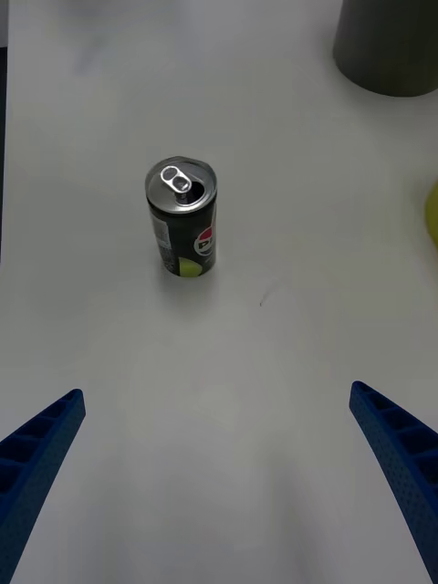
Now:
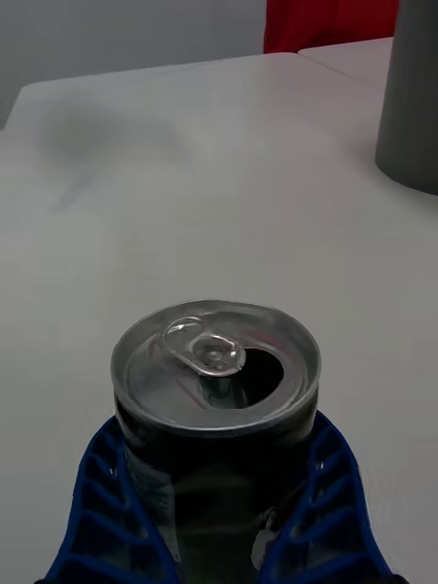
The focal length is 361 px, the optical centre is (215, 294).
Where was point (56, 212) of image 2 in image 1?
[78, 72]
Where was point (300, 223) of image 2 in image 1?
[257, 100]
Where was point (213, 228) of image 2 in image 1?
[195, 99]
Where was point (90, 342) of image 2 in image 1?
[114, 172]
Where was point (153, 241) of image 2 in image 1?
[152, 105]
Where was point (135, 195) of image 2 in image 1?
[138, 62]
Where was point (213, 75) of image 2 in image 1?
out of view
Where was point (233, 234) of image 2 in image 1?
[207, 105]
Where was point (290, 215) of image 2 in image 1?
[251, 93]
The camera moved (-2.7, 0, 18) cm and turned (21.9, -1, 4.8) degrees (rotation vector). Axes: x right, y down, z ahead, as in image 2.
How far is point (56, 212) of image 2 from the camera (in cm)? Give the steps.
In image 1: (78, 72)
Lens distortion: too large to triangulate
Estimated depth ≈ 34.4 cm
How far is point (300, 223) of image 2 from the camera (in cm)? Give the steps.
In image 1: (257, 100)
Lens distortion: small
Without the rotation = (257, 100) rotated by (-21.9, 1, -4.8) degrees = (249, 251)
Parallax in x = 249 − 300 = -51 px
Pixels from centre = 249 − 215 = 34 px
Depth = (focal length × move right − pixels from centre × move ahead) ÷ parallax = (361 × (-2.7) − 34 × 18) ÷ (-51) = (-974.7 − 612) ÷ (-51) = -1586.7 ÷ (-51) = 31.1 cm
